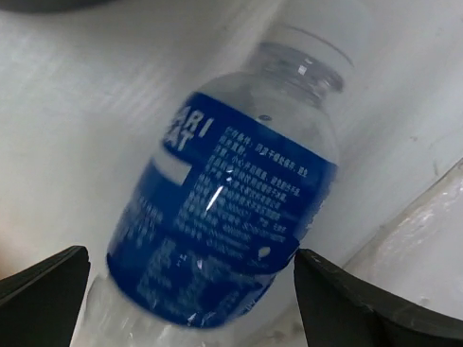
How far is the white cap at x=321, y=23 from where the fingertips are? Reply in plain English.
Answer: Looks like 0.108 m.
